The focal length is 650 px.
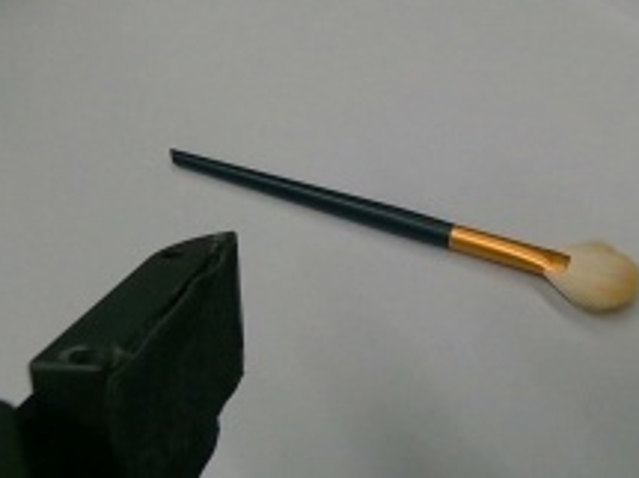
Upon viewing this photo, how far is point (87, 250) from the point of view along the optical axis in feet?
0.734

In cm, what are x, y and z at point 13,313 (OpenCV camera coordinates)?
(-9.1, 2.2, 21.3)

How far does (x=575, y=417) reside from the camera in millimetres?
155

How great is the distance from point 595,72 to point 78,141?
0.200 metres

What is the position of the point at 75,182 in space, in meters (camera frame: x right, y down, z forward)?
(-0.085, -0.020, 0.246)

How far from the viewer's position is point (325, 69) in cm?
26.4

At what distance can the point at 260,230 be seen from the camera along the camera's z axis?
215 millimetres

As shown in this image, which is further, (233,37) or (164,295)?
(233,37)

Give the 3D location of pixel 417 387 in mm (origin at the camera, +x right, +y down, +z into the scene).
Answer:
(26, 39, 169)

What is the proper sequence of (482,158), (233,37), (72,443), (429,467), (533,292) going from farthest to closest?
(233,37) > (482,158) > (533,292) > (429,467) > (72,443)

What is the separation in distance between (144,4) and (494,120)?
185 millimetres

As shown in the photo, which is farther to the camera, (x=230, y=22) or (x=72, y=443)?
(x=230, y=22)

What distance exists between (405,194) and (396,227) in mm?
18

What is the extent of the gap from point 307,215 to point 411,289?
0.151 ft

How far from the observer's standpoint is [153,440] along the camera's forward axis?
0.242 feet

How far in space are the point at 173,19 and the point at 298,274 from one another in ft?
0.544

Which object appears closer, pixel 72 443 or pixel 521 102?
pixel 72 443

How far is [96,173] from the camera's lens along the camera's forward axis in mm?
247

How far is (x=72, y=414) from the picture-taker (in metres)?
0.069

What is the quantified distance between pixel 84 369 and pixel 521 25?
0.245 metres

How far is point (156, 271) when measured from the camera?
86mm

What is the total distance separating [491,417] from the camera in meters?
0.160

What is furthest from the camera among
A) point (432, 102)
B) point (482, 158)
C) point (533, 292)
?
point (432, 102)
